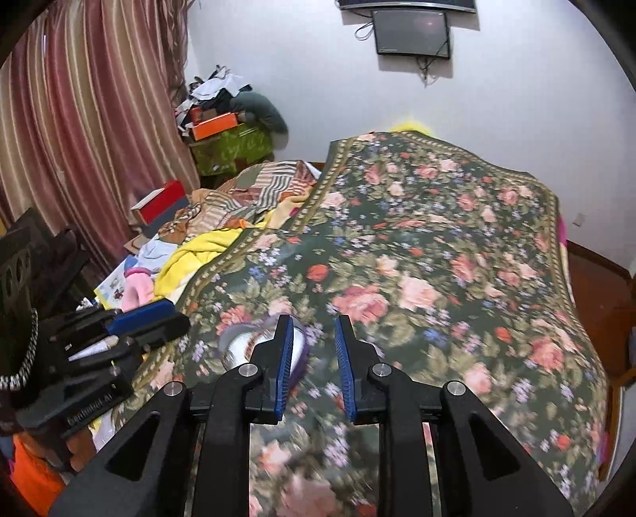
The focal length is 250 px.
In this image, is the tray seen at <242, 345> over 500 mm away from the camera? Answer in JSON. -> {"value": false}
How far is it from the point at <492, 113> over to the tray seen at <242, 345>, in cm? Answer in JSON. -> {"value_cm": 150.7}
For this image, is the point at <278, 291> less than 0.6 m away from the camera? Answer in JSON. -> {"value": true}
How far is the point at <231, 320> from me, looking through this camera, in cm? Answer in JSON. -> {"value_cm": 30.9}
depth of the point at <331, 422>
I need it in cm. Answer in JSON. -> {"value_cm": 20.8}
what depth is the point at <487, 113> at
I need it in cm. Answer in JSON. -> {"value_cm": 87.3}
